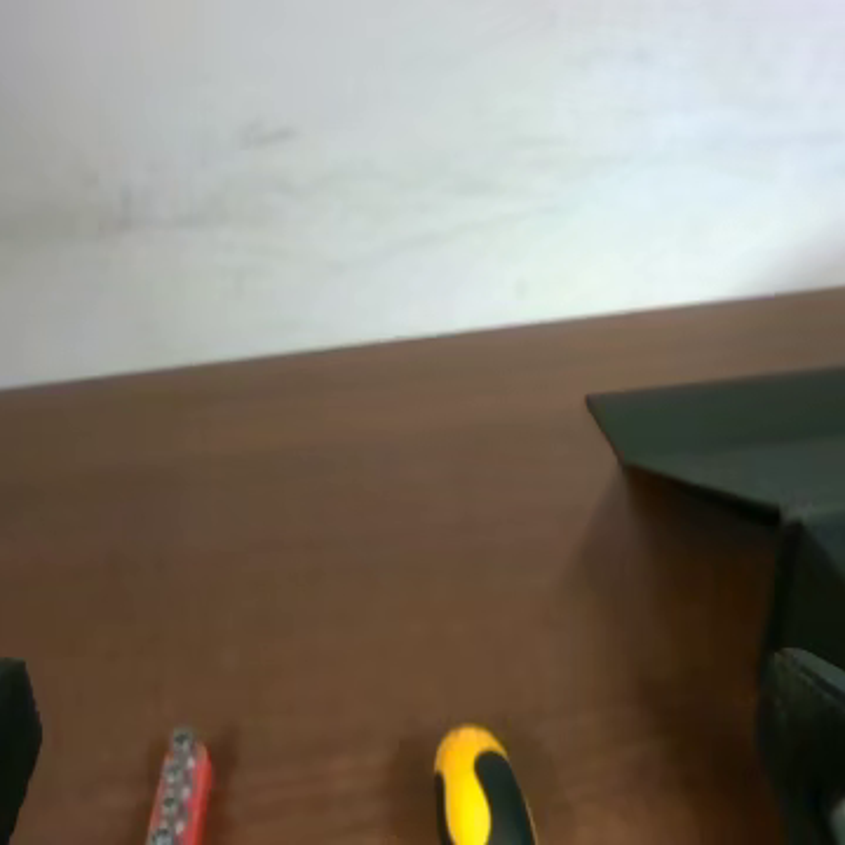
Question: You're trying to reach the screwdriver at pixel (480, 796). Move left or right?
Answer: I'm going with right.

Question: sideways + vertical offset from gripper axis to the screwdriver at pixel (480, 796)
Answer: Move 25 millimeters right and 138 millimeters down.

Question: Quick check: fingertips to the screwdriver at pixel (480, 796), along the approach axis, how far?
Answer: Approx. 92 millimeters.

